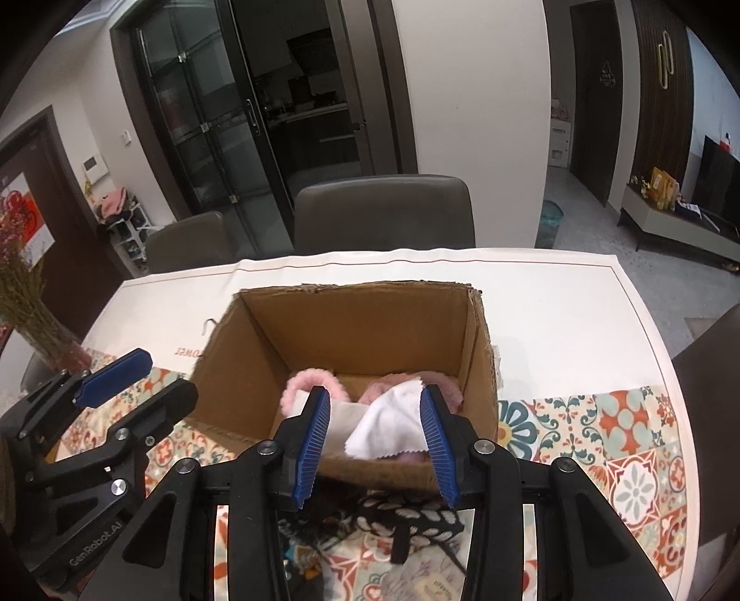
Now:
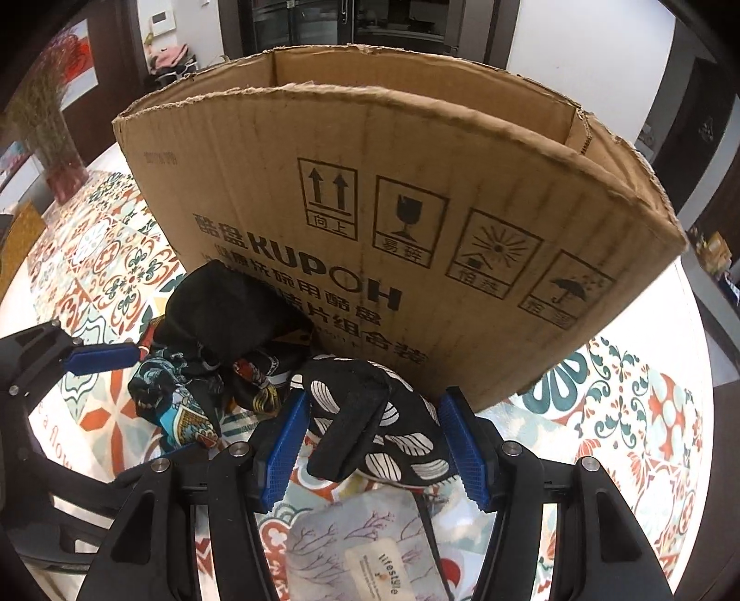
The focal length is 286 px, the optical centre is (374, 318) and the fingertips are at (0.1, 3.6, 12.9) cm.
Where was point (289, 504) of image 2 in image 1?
[375, 573]
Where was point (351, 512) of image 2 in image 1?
[410, 565]
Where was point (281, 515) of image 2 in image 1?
[373, 580]
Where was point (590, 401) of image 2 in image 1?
[544, 450]
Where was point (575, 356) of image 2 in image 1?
[524, 426]
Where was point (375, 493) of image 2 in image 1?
[419, 552]
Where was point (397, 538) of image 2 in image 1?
[439, 570]
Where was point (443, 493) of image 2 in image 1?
[457, 540]
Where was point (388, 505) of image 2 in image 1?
[428, 556]
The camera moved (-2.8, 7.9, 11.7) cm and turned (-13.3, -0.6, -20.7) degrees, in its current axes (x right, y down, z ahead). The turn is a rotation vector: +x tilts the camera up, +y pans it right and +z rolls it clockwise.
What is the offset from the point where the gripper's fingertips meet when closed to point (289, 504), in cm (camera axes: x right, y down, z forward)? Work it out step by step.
In image 1: (375, 573)
Lens distortion: too large to triangulate
Depth ≈ 13.3 cm
Right of the camera ≈ -4.9 cm
Down from the camera ≈ 10.6 cm
From the fingertips = (right, down, depth) - fingertips = (-4.9, 10.6, 13.3) - (0.1, 3.6, 12.9) = (-5.0, 7.0, 0.4) cm
Between the fingers? no
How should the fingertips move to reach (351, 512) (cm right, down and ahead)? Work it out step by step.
In image 1: (410, 565)
Lens distortion: too large to triangulate
Depth ≈ 12.2 cm
Right of the camera ≈ -1.2 cm
Down from the camera ≈ 10.0 cm
From the fingertips = (right, down, depth) - fingertips = (-1.2, 10.0, 12.2) - (0.1, 3.6, 12.9) = (-1.3, 6.4, -0.7) cm
Between the fingers? no
